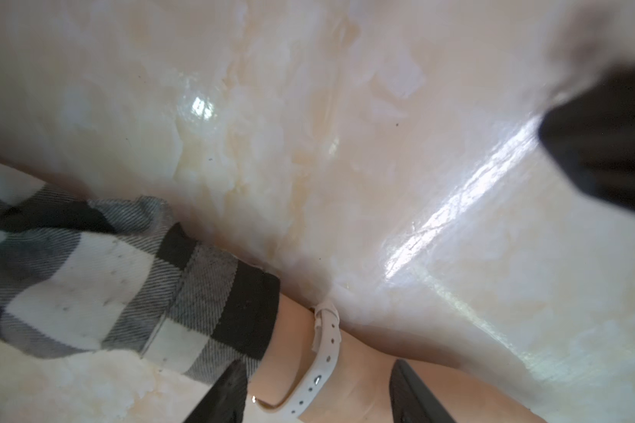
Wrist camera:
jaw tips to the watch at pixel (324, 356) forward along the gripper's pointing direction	0.018 m
